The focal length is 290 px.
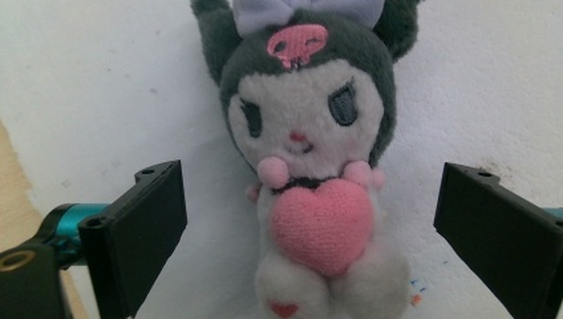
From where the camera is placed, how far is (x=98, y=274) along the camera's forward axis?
0.198 ft

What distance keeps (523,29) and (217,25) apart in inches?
5.55

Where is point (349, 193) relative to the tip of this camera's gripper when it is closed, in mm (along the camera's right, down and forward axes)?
(9, 2, -34)

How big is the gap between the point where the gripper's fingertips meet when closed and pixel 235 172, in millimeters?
38

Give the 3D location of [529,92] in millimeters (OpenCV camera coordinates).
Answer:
(113, -31, 131)

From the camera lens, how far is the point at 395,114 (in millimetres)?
91

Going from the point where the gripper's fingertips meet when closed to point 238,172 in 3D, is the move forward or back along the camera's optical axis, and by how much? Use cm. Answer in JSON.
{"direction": "forward", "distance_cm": 2.1}

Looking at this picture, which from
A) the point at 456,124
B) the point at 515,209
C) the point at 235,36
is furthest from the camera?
the point at 456,124

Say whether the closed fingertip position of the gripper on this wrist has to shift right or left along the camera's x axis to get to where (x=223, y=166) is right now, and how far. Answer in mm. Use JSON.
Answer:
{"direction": "left", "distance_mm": 37}

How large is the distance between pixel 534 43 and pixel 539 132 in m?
0.042

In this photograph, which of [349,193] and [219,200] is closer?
[349,193]

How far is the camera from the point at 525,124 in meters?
0.129

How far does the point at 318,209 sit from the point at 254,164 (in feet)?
0.092

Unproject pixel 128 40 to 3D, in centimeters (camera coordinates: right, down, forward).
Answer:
(-7.9, -6.1, 14.7)

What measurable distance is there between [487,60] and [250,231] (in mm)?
136

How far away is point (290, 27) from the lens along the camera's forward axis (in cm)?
8.9

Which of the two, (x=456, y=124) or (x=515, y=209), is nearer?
(x=515, y=209)

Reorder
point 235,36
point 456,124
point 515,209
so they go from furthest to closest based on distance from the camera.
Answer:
point 456,124 > point 235,36 > point 515,209

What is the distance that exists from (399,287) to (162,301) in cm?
10.6

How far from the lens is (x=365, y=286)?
75 millimetres

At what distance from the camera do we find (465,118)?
13.1 centimetres

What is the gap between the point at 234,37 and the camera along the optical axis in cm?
11.1

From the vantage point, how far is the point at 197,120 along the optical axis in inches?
5.49

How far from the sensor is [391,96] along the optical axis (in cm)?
8.7

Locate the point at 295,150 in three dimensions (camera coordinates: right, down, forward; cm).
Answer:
(0.4, -0.3, 8.6)

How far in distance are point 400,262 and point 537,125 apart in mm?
106

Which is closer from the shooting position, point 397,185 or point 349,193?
point 349,193
